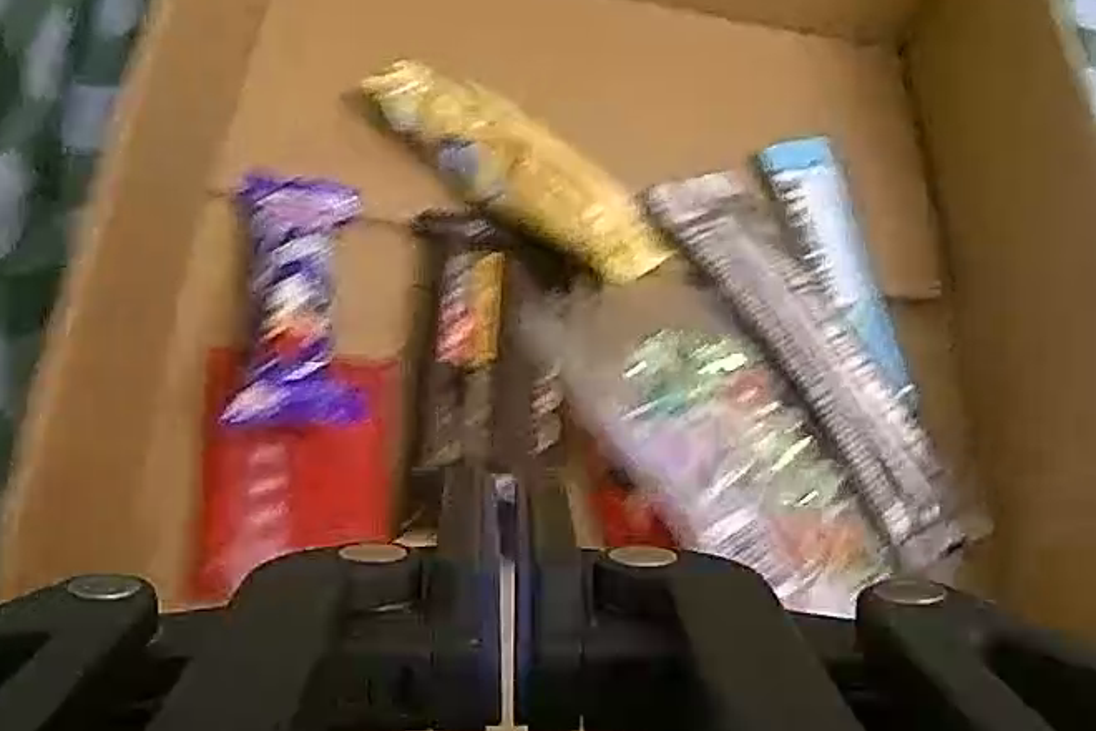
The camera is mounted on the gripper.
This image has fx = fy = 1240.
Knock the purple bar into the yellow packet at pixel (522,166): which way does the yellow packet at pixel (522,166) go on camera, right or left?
Right.

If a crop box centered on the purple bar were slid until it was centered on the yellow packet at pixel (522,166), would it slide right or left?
Right.

